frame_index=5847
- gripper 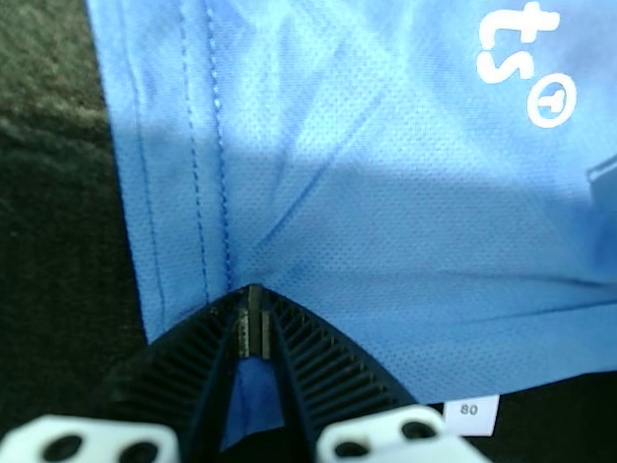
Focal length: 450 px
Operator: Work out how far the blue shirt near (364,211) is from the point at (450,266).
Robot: 3.3 centimetres
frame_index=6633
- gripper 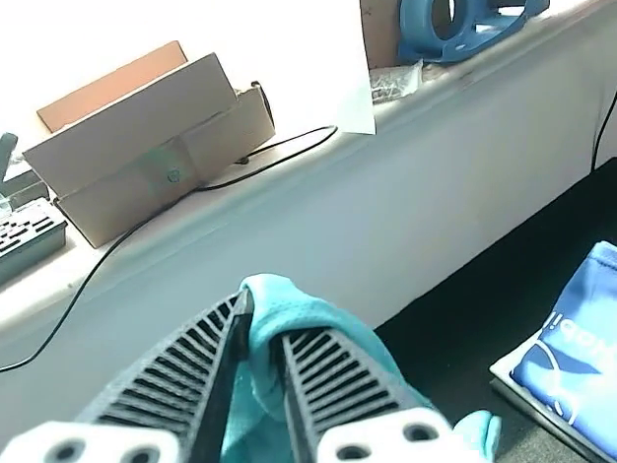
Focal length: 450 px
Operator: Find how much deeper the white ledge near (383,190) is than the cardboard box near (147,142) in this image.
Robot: 9.7 centimetres
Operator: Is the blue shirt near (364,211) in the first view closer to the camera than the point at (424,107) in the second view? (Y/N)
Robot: Y
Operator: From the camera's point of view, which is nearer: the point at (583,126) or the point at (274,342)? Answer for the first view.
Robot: The point at (274,342)
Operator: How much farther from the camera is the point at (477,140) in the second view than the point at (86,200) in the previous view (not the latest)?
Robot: 34.8 centimetres
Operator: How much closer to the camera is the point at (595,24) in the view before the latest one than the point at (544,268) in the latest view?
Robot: 46.2 centimetres
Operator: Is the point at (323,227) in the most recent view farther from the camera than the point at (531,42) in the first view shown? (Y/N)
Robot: Y
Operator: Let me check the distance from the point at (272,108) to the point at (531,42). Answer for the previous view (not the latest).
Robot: 7.6 centimetres
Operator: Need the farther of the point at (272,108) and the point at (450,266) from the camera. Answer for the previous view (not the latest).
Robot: The point at (450,266)
